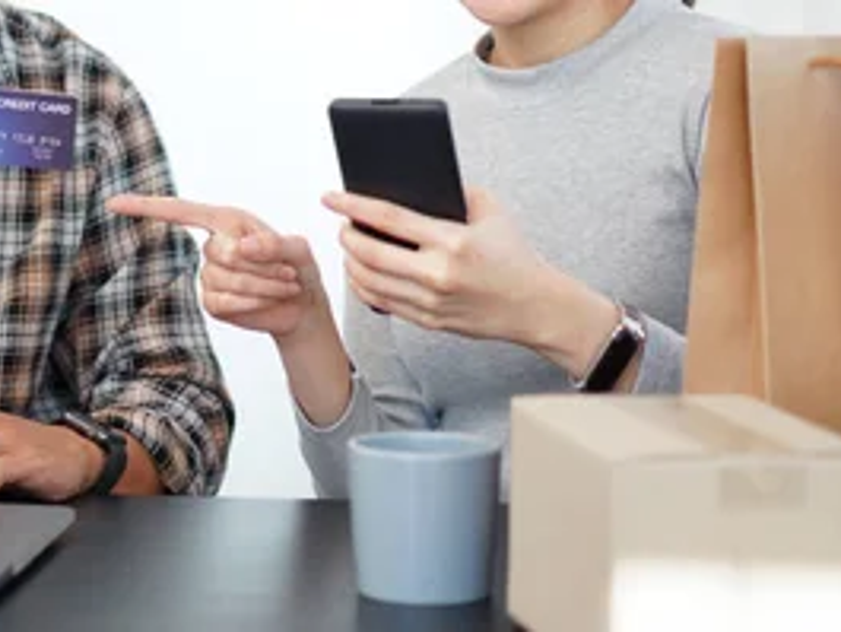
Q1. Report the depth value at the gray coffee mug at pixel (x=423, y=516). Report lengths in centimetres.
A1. That's 198.2 centimetres.

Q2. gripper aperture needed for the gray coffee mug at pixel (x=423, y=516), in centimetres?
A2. My estimate is 7.9 centimetres.

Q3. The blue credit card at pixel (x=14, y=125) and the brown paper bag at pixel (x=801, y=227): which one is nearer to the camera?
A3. The brown paper bag, it seems.

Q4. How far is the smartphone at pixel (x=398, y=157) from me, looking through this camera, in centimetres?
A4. It's 223.4 centimetres away.

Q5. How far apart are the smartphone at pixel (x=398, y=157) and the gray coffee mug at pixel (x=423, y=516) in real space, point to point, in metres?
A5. Straight line: 0.331 metres.

